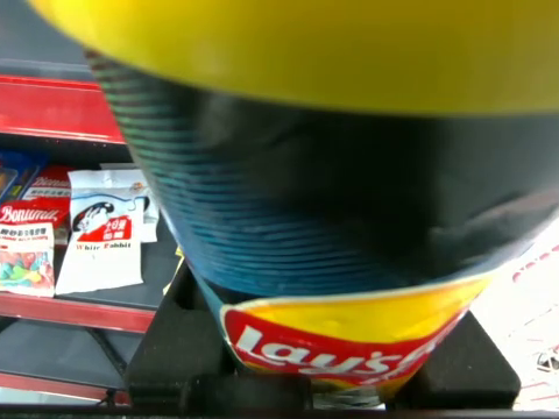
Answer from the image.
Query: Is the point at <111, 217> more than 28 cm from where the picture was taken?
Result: yes
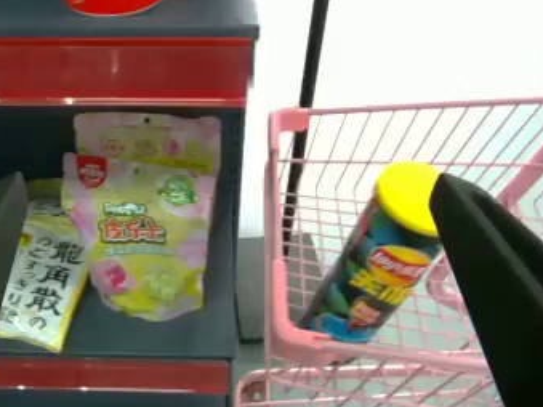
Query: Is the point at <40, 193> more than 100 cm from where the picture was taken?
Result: no
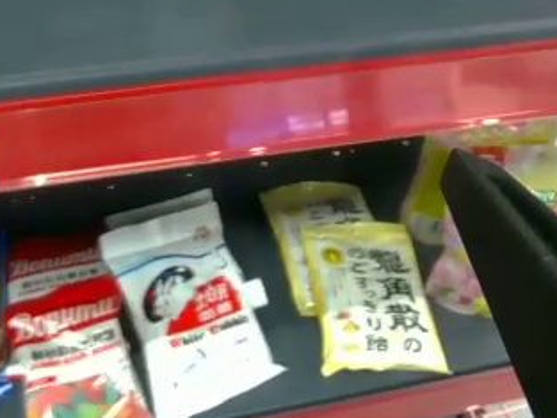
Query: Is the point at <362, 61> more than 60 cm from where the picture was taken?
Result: no
